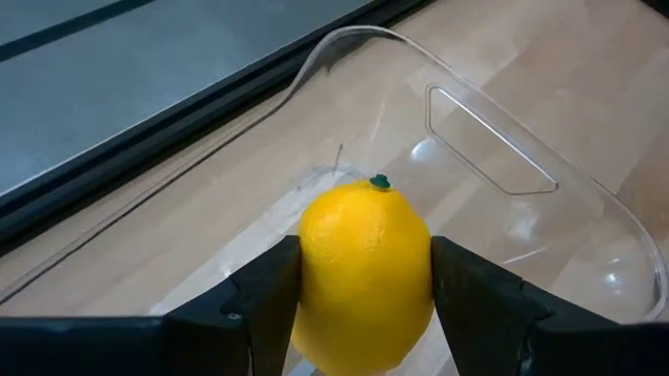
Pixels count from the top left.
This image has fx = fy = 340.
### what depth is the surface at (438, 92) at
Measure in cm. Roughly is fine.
Its depth is about 30 centimeters.

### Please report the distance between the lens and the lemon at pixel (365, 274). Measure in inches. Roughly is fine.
4 inches, roughly.

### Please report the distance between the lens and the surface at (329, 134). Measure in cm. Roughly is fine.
I'd say 26 centimeters.

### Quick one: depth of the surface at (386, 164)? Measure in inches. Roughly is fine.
The camera is 10 inches from the surface at (386, 164).

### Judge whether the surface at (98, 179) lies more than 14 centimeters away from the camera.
yep

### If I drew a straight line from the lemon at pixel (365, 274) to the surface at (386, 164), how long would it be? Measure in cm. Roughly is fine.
Estimated: 18 centimeters.

